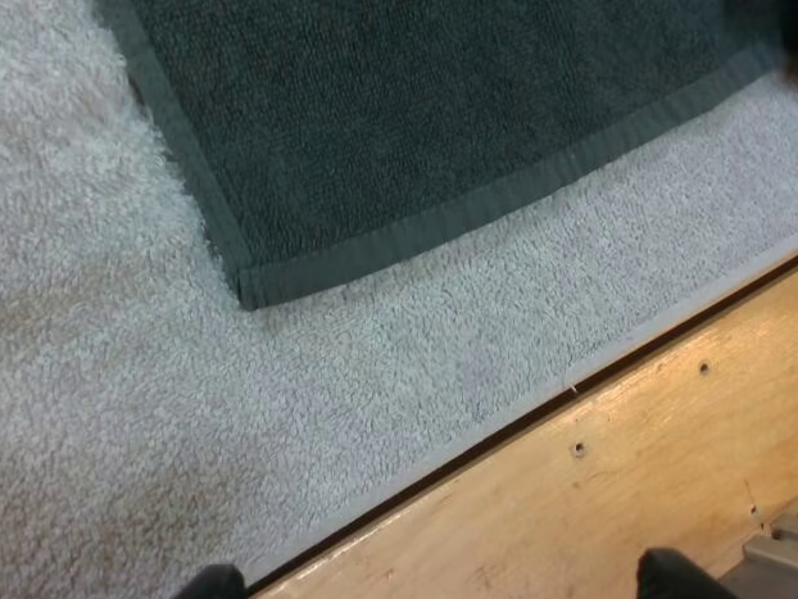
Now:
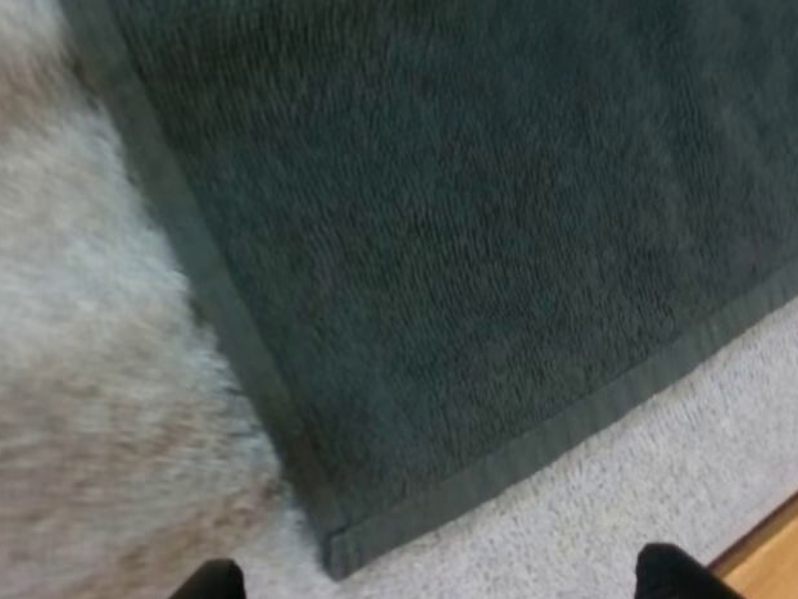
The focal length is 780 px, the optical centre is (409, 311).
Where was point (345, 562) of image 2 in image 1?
[252, 291]
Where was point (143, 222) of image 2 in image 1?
[94, 27]
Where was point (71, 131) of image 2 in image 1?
out of view
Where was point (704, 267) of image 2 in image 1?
[560, 107]
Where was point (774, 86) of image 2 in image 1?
out of view
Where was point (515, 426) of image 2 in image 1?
[395, 213]
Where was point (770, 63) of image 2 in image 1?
out of view
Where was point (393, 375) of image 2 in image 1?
[289, 159]
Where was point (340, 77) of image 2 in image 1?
out of view
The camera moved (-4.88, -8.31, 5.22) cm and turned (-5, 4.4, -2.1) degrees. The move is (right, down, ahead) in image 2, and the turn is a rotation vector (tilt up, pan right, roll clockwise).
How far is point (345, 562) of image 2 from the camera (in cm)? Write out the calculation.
Same point in image 1: (252, 291)
Lens distortion: small
With the camera's turn undone = (252, 291) rotated by (5, -4.4, 2.1) degrees = (189, 214)
Disparity in y = 214 - 562 = -348 px
Pixels from centre = 214 - 311 = -97 px
Depth = (focal length * move down - pixels from centre * move ahead) / disparity = (780 * (-8.31) - (-97) * 5.22) / (-348) = (-6481.8 - (-506.34)) / (-348) = -5975.46 / (-348) = 17.2 cm
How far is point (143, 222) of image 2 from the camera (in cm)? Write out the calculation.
Same point in image 1: (94, 27)
Lens distortion: small
With the camera's turn undone = (94, 27) rotated by (5, -4.4, 2.1) degrees = (21, -78)
Disparity in y = -78 - 222 = -300 px
Pixels from centre = -78 - 311 = -389 px
Depth = (focal length * move down - pixels from centre * move ahead) / disparity = (780 * (-8.31) - (-389) * 5.22) / (-300) = (-6481.8 - (-2030.58)) / (-300) = -4451.22 / (-300) = 14.8 cm
